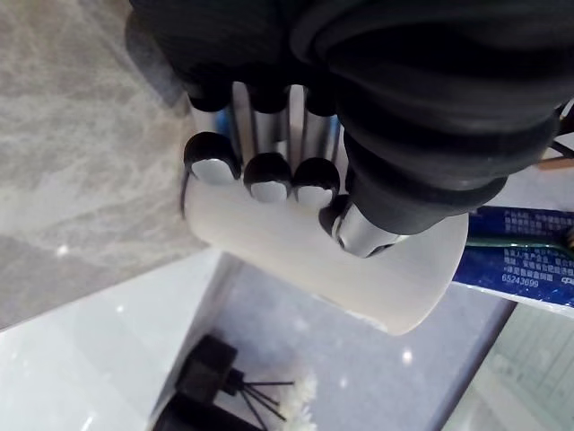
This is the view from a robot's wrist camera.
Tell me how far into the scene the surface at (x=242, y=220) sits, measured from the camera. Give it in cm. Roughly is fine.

The depth is 14 cm.

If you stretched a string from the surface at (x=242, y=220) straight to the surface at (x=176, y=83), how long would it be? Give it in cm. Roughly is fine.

About 8 cm apart.

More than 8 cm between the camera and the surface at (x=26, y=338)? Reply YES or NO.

YES

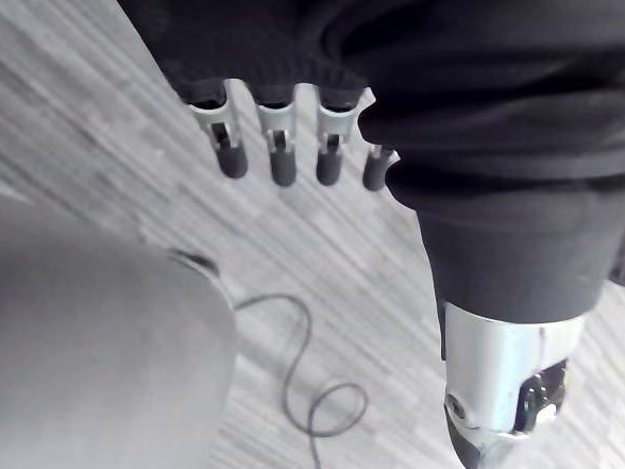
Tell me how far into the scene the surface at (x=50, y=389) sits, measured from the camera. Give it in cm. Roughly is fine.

The depth is 12 cm.

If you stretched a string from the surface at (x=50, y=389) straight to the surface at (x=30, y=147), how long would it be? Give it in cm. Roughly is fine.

About 56 cm apart.

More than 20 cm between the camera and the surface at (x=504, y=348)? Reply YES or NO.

NO

